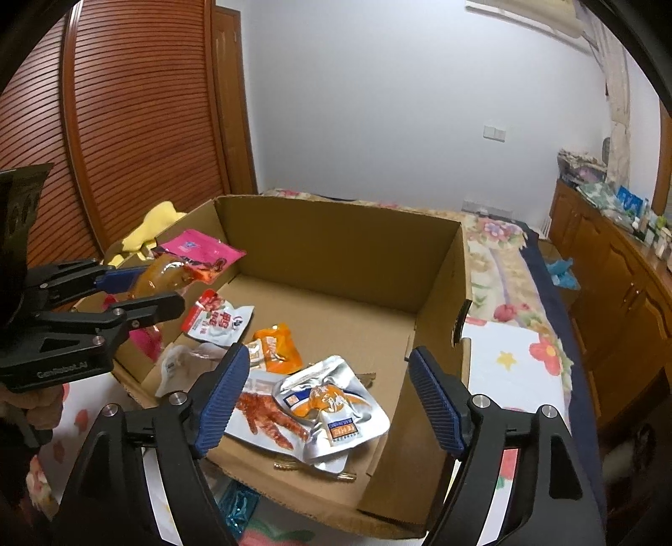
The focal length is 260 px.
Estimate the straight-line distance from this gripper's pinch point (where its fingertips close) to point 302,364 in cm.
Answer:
12.5

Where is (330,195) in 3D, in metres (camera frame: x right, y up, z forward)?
(0.019, 0.694, 2.083)

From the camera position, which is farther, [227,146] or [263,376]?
[227,146]

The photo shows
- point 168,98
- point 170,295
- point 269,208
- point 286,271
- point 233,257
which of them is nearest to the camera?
point 170,295

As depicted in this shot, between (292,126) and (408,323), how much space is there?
201.3 centimetres

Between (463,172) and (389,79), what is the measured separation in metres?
0.847

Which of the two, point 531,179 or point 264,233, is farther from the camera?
point 531,179

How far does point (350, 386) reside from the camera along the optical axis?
194 millimetres

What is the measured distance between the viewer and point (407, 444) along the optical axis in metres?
0.132

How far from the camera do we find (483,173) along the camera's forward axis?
59.47 inches

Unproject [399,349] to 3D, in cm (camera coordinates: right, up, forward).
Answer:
(7.5, -7.4, 25.9)

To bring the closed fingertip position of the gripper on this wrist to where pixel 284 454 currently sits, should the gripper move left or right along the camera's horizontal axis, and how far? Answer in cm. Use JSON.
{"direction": "left", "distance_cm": 3.6}

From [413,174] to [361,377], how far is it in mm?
1833

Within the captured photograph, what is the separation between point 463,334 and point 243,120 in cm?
221.0

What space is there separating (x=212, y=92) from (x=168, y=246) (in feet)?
3.758

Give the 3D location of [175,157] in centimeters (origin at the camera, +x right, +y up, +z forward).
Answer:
(-61.8, 49.4, 83.1)

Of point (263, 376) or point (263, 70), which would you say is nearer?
point (263, 376)

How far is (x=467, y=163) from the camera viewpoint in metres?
1.519

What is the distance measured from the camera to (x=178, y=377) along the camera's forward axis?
22.6 centimetres

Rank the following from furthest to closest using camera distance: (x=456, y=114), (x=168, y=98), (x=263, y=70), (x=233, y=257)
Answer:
(x=263, y=70) → (x=456, y=114) → (x=168, y=98) → (x=233, y=257)

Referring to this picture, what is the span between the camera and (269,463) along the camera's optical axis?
0.560 ft

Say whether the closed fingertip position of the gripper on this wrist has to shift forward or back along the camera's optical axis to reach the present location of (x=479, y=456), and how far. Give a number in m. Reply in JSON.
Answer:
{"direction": "back", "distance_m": 0.082}

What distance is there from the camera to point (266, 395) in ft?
0.670

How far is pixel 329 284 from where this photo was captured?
1.062 feet

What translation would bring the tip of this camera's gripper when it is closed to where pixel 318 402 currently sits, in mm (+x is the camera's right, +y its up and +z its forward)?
(-9, -57, 52)

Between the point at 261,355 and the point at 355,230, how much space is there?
0.526 ft

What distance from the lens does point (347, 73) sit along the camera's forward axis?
1.405 meters
